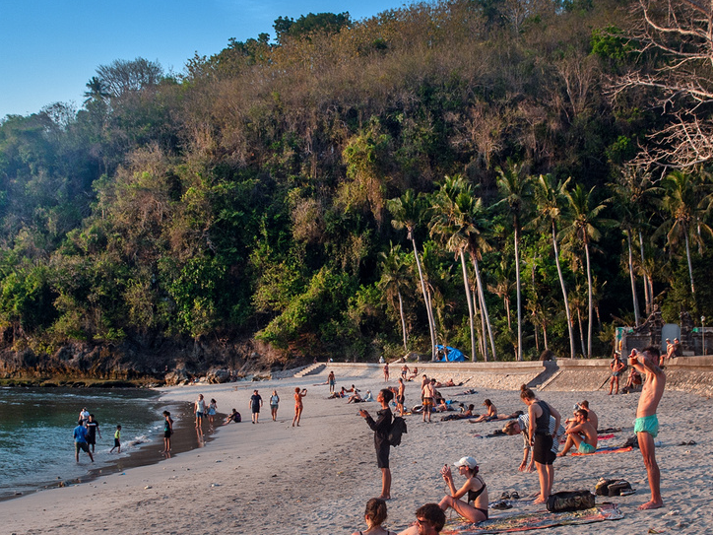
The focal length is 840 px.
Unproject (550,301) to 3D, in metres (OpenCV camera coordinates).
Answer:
(9.87, 1.76, 41.99)

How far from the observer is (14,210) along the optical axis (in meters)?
64.4

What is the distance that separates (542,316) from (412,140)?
1674cm

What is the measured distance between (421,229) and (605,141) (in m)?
13.0

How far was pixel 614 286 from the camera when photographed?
144 ft

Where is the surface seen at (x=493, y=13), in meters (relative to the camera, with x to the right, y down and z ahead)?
(10.69, -19.34, 65.47)

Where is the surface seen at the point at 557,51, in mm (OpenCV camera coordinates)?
(13131, -13866, 54666)

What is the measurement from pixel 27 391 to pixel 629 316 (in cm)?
3581

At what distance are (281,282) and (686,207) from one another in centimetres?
2426

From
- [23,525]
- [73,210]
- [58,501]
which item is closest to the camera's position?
[23,525]

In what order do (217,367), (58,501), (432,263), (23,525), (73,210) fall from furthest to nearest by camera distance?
(73,210) → (217,367) → (432,263) → (58,501) → (23,525)

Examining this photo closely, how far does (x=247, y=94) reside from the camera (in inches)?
2414

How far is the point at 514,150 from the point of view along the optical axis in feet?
170

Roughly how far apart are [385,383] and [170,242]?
81.1 ft

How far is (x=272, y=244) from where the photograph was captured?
54801 millimetres

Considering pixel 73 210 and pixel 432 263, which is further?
pixel 73 210

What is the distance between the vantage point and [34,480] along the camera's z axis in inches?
726

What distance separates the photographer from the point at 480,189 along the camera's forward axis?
2028 inches

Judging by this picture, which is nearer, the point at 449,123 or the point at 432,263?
the point at 432,263

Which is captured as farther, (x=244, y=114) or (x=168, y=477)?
(x=244, y=114)

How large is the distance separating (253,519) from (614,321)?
35.0 m

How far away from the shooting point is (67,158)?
6550 cm

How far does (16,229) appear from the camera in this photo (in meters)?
64.0
